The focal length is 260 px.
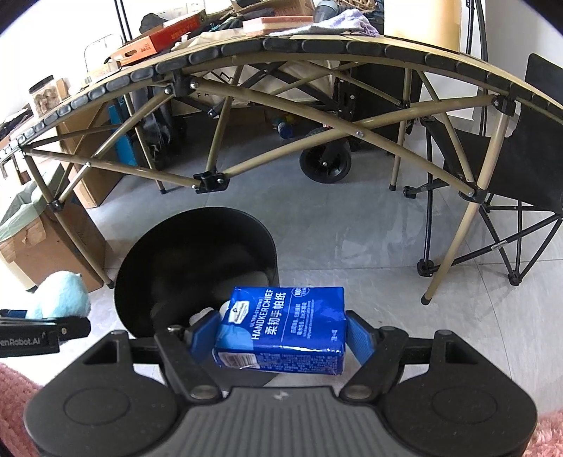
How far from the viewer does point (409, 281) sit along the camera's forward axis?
570 millimetres

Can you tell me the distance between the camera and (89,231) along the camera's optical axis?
649 millimetres

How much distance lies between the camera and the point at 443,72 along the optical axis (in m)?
0.144

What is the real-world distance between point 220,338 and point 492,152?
0.382 metres

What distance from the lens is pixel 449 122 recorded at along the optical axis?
35.0 centimetres

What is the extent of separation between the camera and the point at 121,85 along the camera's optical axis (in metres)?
0.165

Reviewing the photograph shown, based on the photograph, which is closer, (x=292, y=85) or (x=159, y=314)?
(x=159, y=314)

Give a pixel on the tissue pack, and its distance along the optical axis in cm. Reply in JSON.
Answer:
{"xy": [282, 327], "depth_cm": 12.4}

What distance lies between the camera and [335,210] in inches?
29.39

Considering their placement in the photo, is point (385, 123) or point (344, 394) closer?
point (344, 394)

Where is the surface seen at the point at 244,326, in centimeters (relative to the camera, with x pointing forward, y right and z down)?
(12.6, -1.9, 3.7)

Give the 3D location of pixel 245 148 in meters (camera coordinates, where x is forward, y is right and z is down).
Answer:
(1.051, -0.159, -0.449)

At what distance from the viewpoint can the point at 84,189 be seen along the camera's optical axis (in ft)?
2.710

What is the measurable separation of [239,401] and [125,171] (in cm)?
38.8

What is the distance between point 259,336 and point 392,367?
6.9cm

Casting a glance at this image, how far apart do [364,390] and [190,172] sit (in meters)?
1.051

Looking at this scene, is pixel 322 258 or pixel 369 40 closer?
pixel 369 40

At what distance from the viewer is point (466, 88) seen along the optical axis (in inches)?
36.90
